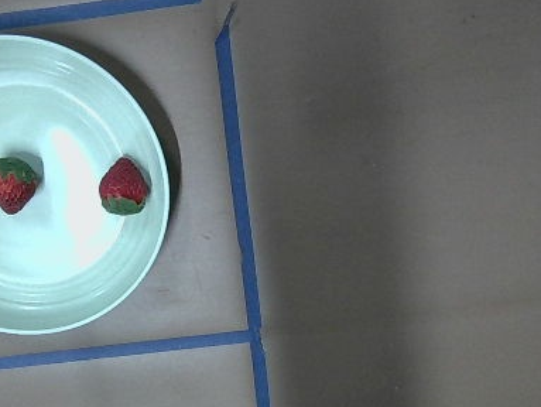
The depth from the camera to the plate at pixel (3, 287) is 44.3 centimetres.
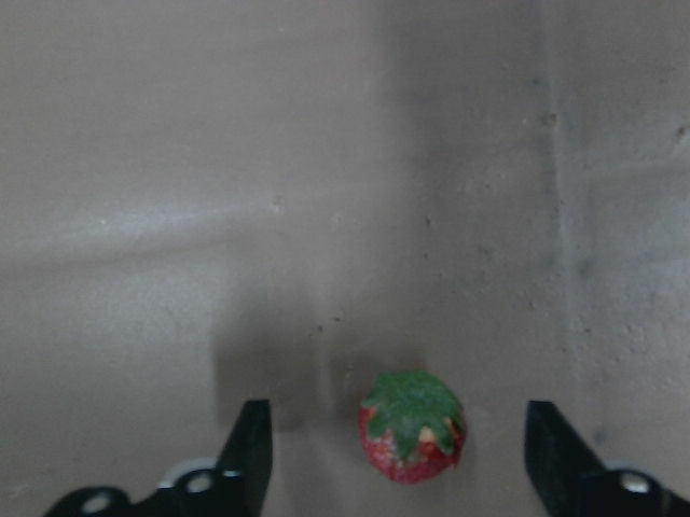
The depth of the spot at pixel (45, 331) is 13.9 centimetres.
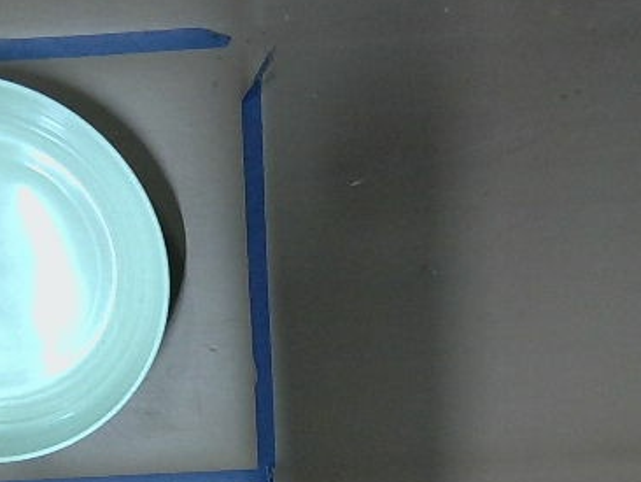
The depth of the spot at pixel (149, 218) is 40.0 centimetres.
